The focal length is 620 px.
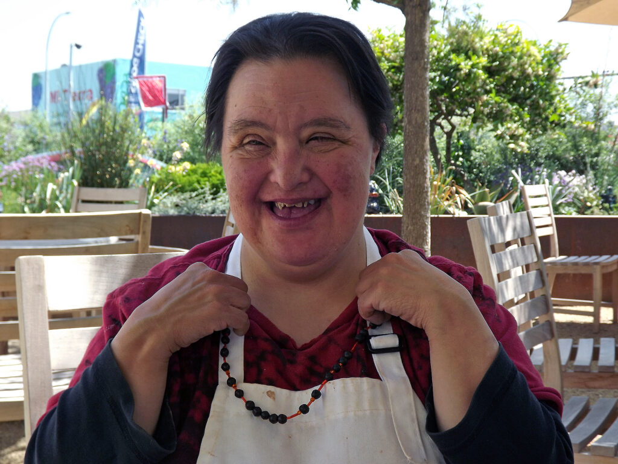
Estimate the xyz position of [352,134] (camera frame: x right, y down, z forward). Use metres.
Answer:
(0.09, -0.20, 1.29)

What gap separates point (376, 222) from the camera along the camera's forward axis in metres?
6.75

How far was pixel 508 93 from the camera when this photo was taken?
29.1ft

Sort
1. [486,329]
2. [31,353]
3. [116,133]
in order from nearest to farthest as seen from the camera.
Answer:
[486,329] → [31,353] → [116,133]

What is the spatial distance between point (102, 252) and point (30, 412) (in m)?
1.09

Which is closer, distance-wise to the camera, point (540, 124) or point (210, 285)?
point (210, 285)

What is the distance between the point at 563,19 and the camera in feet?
15.2

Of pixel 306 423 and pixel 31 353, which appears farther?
pixel 31 353

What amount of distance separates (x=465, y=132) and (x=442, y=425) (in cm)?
944

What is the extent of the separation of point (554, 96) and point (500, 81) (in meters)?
0.82

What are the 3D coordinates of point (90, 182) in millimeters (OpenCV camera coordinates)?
(-2803, -638, 7988)

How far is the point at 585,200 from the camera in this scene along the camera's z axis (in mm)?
8023

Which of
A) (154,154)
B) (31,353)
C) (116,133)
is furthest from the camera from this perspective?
(154,154)

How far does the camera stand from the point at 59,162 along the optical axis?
29.5ft

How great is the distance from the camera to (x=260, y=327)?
1332mm

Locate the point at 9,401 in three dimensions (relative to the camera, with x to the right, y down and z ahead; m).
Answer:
(-1.06, 0.60, 2.20)

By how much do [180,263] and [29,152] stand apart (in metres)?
19.8

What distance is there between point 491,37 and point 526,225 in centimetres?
701

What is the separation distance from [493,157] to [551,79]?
1.51 m

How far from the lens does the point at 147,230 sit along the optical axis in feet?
8.59

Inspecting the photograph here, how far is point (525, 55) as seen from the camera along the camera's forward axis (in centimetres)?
869

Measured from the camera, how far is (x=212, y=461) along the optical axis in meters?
1.20
